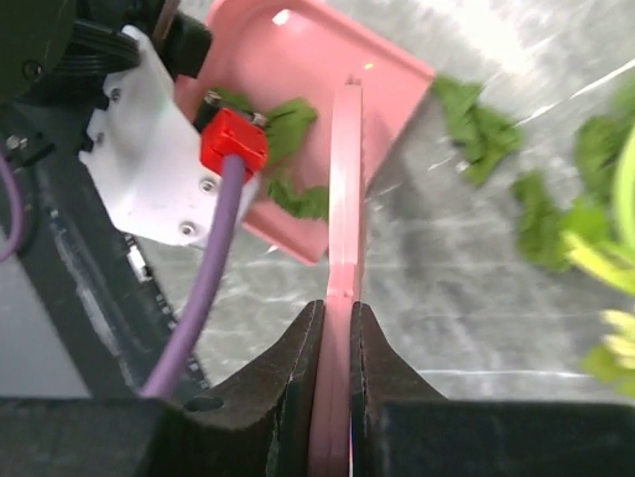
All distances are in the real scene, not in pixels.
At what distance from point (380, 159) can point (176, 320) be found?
218 mm

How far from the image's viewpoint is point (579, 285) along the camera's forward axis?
292 millimetres

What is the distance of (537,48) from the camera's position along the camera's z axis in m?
0.281

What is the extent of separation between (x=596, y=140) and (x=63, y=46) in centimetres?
26.4

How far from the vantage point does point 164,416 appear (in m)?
0.033

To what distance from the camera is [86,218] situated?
418 mm

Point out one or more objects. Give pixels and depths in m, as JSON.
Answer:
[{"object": "desk", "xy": [446, 307], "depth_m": 0.325}, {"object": "pink brush", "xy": [344, 207], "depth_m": 0.155}]

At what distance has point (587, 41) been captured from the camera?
27.2cm

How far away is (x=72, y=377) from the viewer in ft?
1.479

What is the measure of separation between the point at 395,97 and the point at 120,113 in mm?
158

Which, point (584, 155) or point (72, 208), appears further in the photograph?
point (72, 208)

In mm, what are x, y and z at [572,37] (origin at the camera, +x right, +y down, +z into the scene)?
(149, -117, 274)

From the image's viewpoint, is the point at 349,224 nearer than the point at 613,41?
Yes

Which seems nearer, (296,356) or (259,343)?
(296,356)

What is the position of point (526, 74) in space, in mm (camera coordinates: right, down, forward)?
(126, -99, 286)

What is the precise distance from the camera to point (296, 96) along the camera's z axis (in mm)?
310

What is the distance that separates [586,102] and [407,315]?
6.88 inches

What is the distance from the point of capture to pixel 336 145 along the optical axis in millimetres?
163
